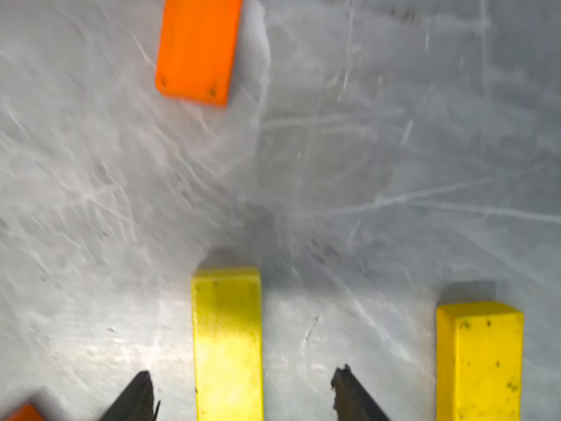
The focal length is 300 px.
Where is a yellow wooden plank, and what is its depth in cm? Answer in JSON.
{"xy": [228, 322], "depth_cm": 12.8}
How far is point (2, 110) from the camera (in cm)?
13.2
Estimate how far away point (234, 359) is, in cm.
13.0
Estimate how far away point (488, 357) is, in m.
0.133
